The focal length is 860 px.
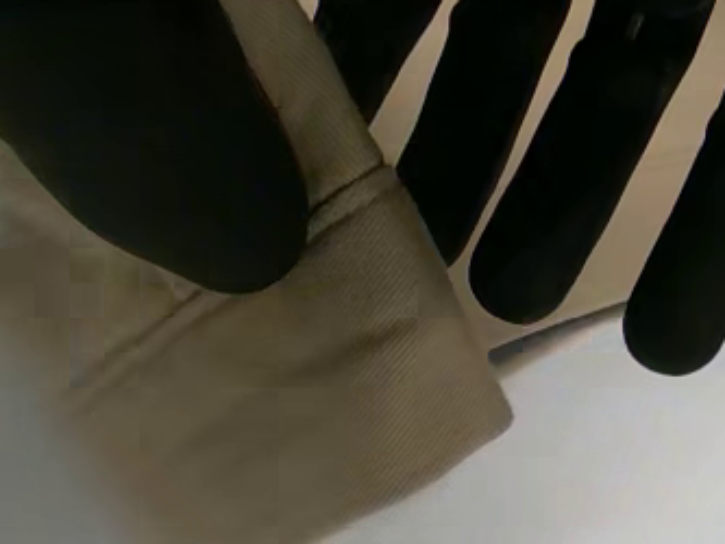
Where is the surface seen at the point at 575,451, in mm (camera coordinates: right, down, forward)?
(62, 52, 241)

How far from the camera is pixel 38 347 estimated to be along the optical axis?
179 mm

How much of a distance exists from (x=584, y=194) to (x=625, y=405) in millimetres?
140

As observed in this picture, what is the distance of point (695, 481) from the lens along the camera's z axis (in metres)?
0.26

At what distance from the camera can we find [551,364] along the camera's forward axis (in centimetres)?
24.8

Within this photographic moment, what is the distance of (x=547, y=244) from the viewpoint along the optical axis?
136mm

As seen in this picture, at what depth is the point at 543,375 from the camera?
0.24 meters

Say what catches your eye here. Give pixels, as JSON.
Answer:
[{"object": "tan cloth", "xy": [268, 394]}]

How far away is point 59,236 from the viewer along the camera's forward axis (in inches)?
7.26

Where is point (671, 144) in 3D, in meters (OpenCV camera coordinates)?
(0.112, -0.046, 0.310)

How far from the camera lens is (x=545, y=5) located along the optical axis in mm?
134

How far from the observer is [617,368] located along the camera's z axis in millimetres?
260
